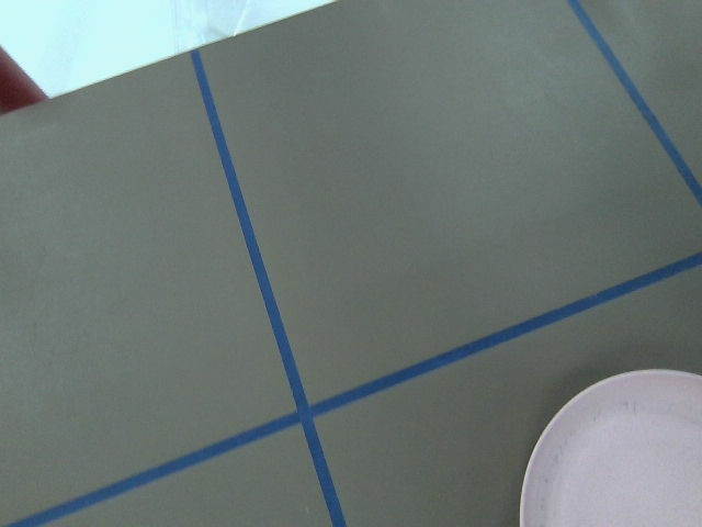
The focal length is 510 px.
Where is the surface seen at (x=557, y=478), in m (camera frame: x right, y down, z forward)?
(0.155, 0.159, 0.381)

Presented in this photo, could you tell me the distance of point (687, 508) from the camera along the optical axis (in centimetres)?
37.2

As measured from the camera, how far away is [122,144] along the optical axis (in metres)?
0.52

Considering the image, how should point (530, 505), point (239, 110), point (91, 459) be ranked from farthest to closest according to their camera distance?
point (239, 110)
point (91, 459)
point (530, 505)

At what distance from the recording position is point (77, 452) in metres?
0.42

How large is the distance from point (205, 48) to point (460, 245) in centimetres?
34.6

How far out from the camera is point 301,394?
1.381 ft

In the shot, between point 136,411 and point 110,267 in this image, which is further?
point 110,267

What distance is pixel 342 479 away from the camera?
1.298 feet

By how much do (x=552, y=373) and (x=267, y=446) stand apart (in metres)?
0.24

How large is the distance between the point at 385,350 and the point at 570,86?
0.32m

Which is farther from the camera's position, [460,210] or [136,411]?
[460,210]

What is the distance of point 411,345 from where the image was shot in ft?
1.41

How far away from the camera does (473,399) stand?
0.41 metres

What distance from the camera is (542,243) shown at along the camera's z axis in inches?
17.75

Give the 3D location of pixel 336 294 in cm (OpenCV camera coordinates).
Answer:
(-1.3, 2.6, 44.8)

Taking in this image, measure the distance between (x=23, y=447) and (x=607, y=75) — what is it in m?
0.63

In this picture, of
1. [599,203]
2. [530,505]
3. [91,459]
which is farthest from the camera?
[599,203]

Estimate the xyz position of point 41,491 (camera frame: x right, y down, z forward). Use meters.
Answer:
(-0.251, 0.183, 0.410)

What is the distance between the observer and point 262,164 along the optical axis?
0.50m

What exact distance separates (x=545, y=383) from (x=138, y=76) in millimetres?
505

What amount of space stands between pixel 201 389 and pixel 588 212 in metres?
0.37

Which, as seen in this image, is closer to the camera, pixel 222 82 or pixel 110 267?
pixel 110 267
